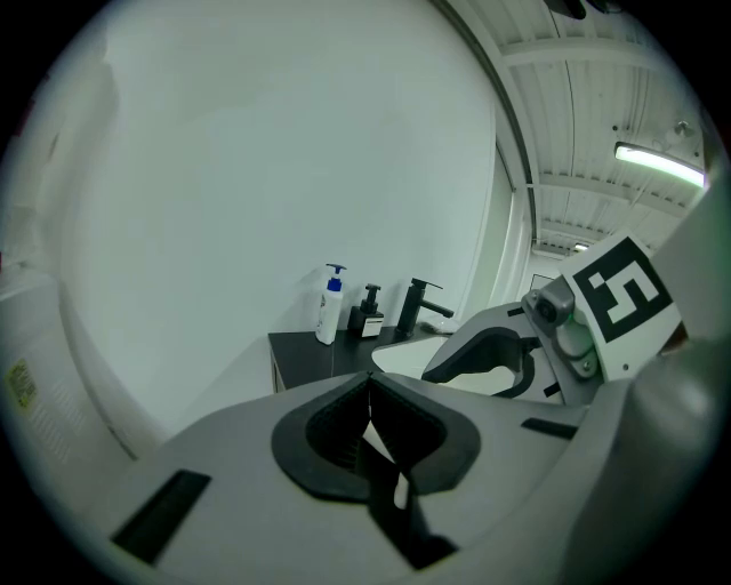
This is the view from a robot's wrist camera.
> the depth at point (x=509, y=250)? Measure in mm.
2351 mm
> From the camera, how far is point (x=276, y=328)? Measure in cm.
35.7 cm
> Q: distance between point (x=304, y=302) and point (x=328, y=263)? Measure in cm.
10.6 cm
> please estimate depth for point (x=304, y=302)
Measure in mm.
382 mm
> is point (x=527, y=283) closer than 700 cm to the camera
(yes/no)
Yes
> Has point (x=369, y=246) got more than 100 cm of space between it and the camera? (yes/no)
No
